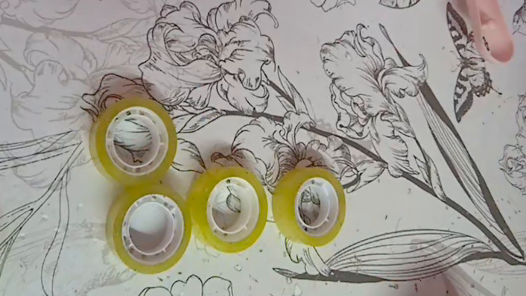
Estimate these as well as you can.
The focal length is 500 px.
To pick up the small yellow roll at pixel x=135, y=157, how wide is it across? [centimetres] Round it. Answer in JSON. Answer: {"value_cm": 5}
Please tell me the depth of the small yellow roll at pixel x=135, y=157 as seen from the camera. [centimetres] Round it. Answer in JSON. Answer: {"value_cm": 29}
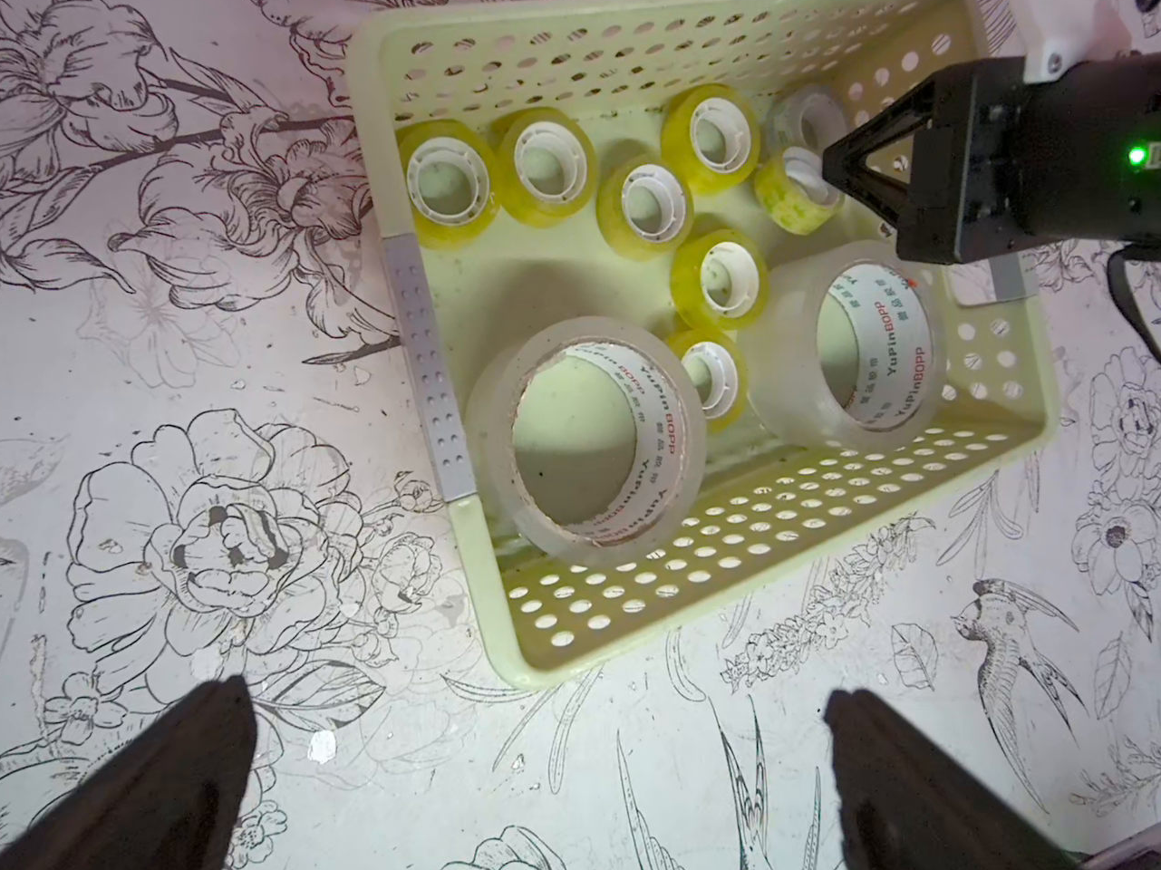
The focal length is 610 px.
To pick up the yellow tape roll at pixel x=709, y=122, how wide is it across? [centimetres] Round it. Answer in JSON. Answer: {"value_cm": 5}
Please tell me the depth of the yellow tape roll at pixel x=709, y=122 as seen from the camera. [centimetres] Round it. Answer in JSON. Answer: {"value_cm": 31}
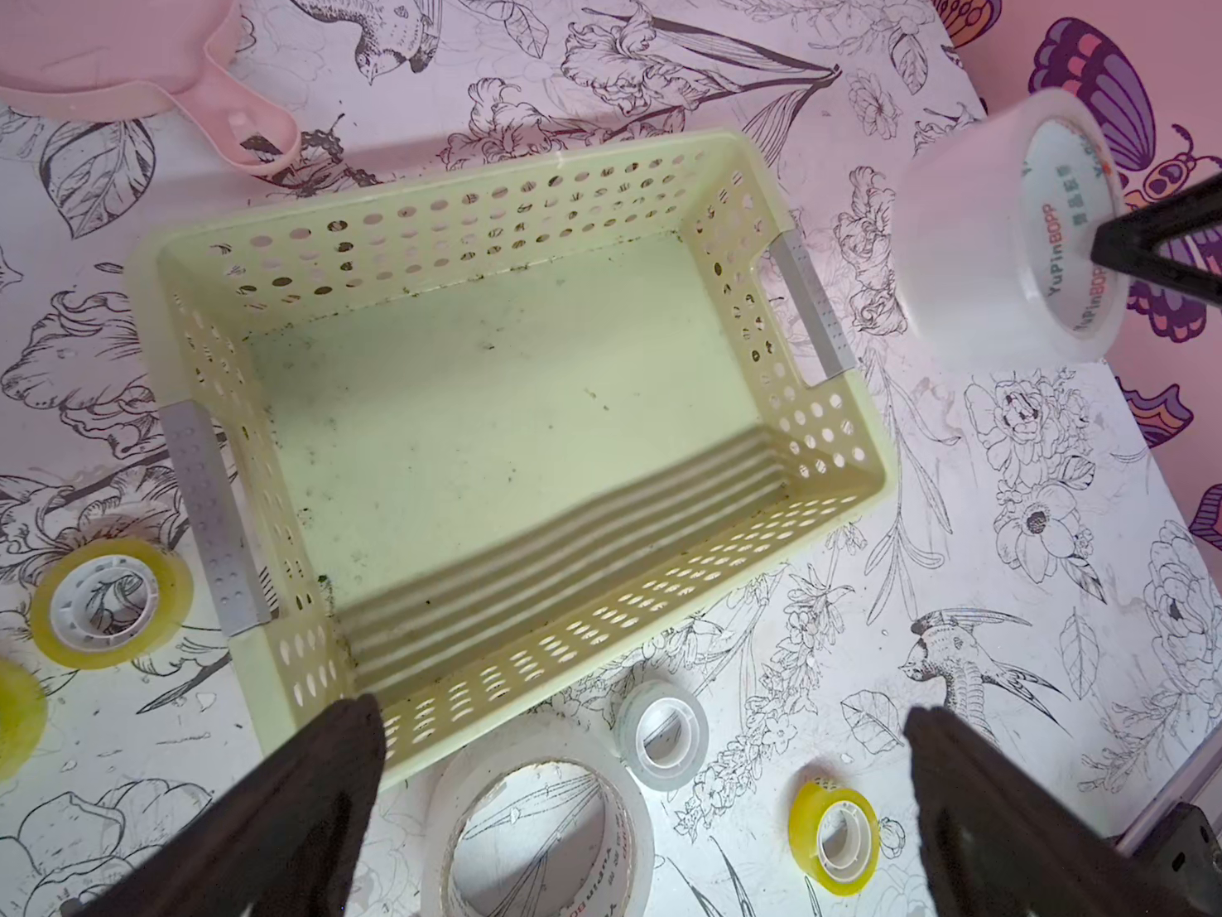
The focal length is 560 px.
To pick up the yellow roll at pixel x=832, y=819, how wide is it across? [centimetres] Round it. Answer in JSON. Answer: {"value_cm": 5}
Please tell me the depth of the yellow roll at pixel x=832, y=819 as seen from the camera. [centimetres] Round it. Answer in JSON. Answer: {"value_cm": 32}
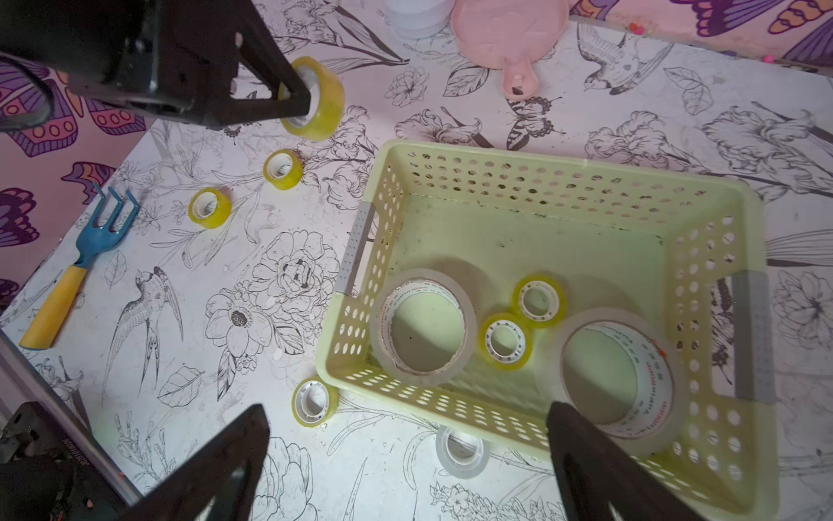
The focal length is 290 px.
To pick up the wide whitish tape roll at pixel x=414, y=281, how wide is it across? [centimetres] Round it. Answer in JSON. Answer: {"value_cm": 9}
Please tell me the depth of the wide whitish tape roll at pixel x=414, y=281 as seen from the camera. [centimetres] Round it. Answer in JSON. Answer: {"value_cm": 28}
